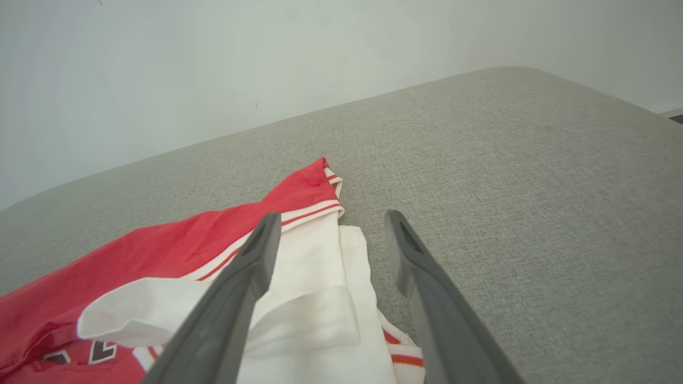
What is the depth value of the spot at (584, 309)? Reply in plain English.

Measured from the camera, the spot at (584, 309) is 12.5 cm away.

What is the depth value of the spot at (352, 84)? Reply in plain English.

Measured from the camera, the spot at (352, 84) is 54.2 cm away.

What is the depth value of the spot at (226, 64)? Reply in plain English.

Measured from the camera, the spot at (226, 64) is 50.2 cm away.

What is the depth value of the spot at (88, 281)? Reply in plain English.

Measured from the camera, the spot at (88, 281) is 19.8 cm away.

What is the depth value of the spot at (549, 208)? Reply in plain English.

Measured from the camera, the spot at (549, 208) is 16.7 cm away.

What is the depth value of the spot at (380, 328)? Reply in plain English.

Measured from the camera, the spot at (380, 328) is 13.4 cm away.

